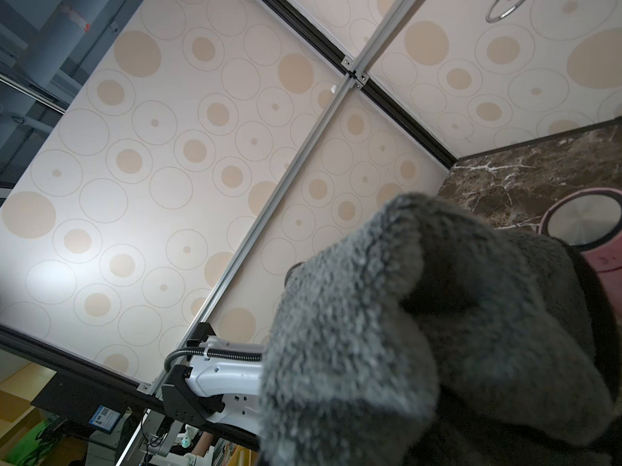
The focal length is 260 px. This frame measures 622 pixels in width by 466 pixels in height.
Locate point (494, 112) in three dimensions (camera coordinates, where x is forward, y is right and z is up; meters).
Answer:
(0.624, 0.449, 0.274)

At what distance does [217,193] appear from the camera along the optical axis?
0.727 m

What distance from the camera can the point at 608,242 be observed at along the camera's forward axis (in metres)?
0.192

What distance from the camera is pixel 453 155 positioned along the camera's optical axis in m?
0.847

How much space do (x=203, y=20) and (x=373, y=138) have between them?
0.552 metres

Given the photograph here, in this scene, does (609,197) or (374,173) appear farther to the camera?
(374,173)

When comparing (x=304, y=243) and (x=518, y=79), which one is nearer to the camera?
(x=518, y=79)

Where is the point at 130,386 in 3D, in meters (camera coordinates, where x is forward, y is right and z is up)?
(0.706, -0.478, -0.381)

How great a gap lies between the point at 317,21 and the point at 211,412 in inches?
33.75

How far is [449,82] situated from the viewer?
629mm

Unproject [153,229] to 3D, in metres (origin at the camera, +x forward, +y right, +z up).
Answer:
(0.699, -0.415, 0.009)

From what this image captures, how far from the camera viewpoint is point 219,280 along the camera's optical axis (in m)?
0.723

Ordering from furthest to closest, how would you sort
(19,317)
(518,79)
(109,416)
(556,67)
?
(109,416) > (19,317) > (518,79) > (556,67)

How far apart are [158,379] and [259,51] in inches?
34.60

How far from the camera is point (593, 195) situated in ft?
0.708

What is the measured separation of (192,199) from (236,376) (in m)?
0.511

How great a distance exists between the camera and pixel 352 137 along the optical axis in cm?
80.3

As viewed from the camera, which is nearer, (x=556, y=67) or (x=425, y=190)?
(x=556, y=67)

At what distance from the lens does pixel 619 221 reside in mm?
191

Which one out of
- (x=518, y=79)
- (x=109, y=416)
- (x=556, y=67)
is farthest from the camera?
(x=109, y=416)

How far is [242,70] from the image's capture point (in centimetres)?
71.7

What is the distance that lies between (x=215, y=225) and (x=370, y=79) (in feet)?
1.983

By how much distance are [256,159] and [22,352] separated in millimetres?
713
